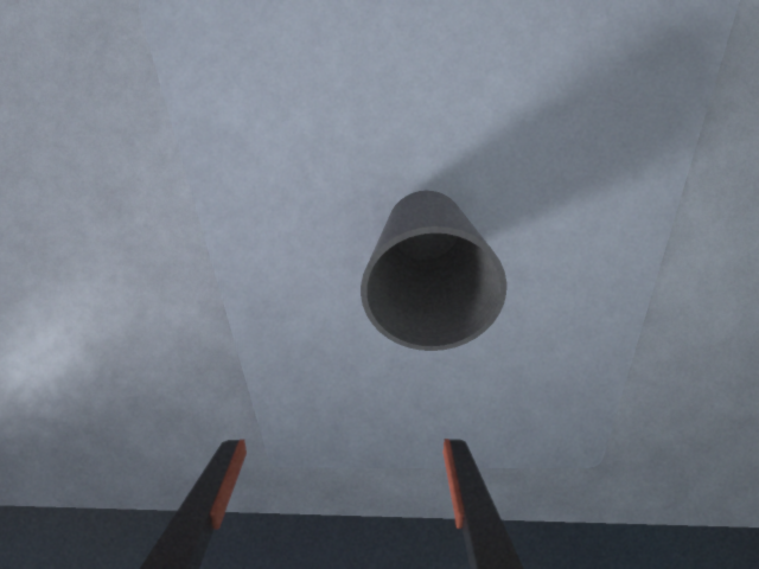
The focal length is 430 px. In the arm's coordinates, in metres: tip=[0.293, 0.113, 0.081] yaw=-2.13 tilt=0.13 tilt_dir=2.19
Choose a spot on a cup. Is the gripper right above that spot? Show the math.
Cup: pixel (432, 276)
Where the gripper would land: (365, 295)
Offset right in the picture ≈ 0.037 m
Offset up in the picture ≈ -0.022 m, ignoring height (the point only appears above the landing spot because of the viewpoint)
Picture right, in the arm's axes = (cos(yaw), sin(yaw)) = (cos(-2.13), sin(-2.13)) = (-0.531, -0.848)
Picture up, in the arm's axes = (-sin(yaw), cos(yaw)) = (0.848, -0.531)
Move = offset right × picture right + offset up × picture up = 0.037 × (-0.531, -0.848) + (-0.022) × (0.848, -0.531) = (-0.038, -0.020) m
New position = tip + move = (0.293, 0.113) + (-0.038, -0.020) = (0.255, 0.093) m
Distance to move = √((-0.038)² + (-0.020)²) = 0.043 m
Lined up (within 0.02 m)? 0.043 ≥ 0.02, so no
